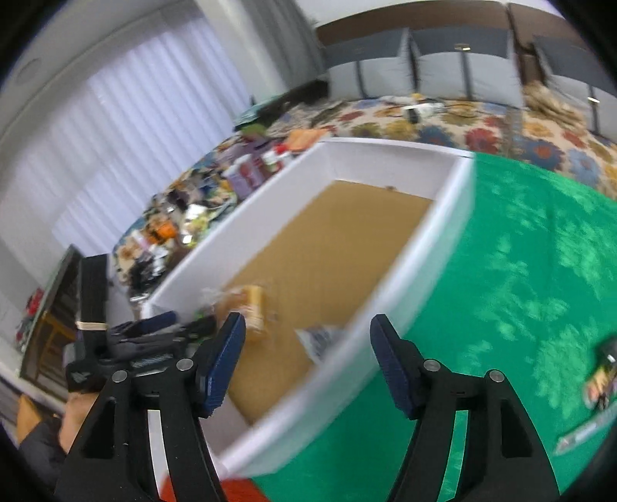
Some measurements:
What's the distance between point <356, 422> and point <364, 75>? (Unit: centimeters) Answer: approx. 156.2cm
What depth would a depth sensor at the camera report for point <248, 375>? (Unit: centimeters) Answer: approx. 27.9cm
Which has more distance from the camera: point <454, 265> or point <356, 422>? Answer: point <454, 265>
I'm wondering how far point <330, 327> is from point <454, 265>. (Unit: centimeters) Answer: approx. 17.5cm
how far away is point <480, 251> from the camera in this shot
(Unit: centimeters) Answer: approx. 25.2cm
How much distance separates the camera from point <200, 381>? (Unit: centimeters) Answer: approx. 6.9cm
Find the depth of point <330, 327>. (Unit: centimeters) Answer: approx. 28.2cm
